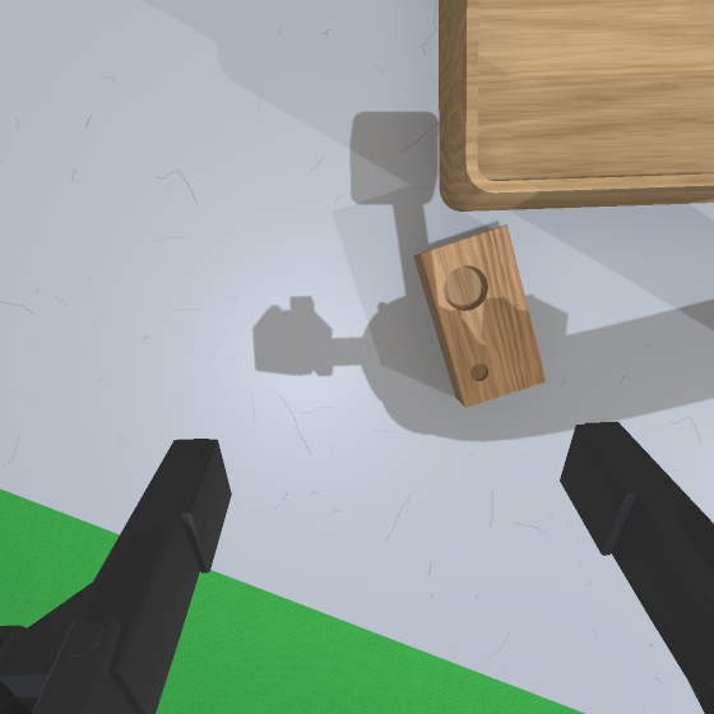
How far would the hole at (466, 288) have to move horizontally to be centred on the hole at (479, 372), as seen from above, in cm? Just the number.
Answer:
4.5
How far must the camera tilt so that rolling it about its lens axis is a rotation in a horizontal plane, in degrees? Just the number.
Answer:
10
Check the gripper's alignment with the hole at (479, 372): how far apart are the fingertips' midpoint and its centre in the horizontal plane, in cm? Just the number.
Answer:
6.0
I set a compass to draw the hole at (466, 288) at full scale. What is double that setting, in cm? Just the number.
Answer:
2.3
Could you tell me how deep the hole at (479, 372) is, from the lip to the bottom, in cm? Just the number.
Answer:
0.5
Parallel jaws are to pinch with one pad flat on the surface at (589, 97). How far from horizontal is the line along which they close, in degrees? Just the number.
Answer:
90
